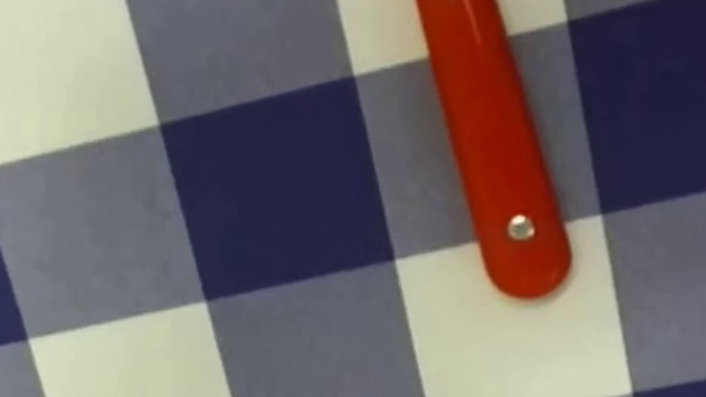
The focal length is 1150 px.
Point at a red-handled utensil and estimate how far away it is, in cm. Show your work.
Pixel: (479, 82)
Opposite edges: (427, 49), (504, 27)
Apparent size = √((504 - 427)² + (49 - 27)²) = 80 px
Physical size ≈ 1.6 cm
Distance from the camera = focal length × physical size / apparent size = 1150 × 1.6 / 80 = 23.0 cm
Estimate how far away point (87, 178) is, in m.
0.258
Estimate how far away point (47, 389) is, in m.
0.274
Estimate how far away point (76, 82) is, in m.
0.253
